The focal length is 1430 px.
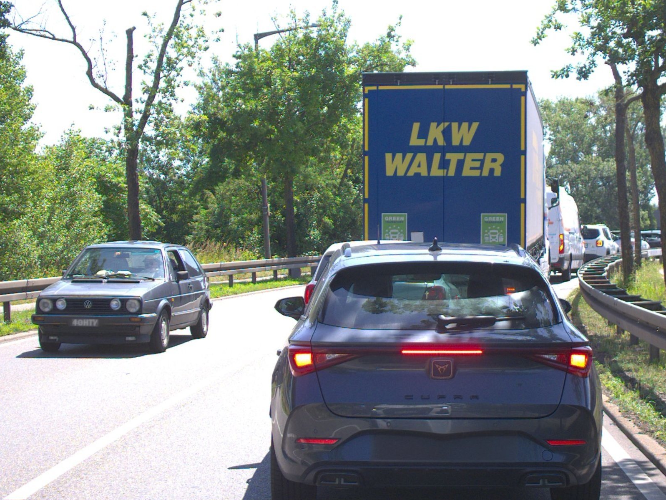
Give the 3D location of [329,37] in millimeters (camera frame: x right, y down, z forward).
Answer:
(-116, -6283, 42549)

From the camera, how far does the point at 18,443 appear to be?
34.2 ft

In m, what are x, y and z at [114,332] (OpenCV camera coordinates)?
(-2.83, 1.06, 18.52)

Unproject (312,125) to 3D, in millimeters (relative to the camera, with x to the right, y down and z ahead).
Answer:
(-608, -3621, 41940)

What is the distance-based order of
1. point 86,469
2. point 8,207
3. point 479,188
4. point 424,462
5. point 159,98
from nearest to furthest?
1. point 424,462
2. point 86,469
3. point 479,188
4. point 159,98
5. point 8,207

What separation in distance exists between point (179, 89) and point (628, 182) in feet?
32.5

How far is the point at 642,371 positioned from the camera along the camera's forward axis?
46.9ft

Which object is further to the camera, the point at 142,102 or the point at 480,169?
the point at 142,102

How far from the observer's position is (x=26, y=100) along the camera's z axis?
34304 mm

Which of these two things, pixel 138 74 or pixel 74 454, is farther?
pixel 138 74

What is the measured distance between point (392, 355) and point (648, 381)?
713 cm

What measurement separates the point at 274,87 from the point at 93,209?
6.35m

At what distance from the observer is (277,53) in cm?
4310

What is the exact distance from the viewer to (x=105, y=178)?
4563 cm

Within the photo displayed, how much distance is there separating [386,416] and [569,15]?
1234 cm

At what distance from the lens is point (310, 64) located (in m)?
44.1

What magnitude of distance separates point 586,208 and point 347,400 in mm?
38778

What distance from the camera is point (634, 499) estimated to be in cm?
818

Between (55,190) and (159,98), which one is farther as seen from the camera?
(55,190)

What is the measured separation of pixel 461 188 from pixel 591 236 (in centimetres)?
2360

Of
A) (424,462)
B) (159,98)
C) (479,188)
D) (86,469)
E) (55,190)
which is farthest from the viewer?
(55,190)

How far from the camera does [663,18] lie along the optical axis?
57.4 ft

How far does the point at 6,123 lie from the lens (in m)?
34.9
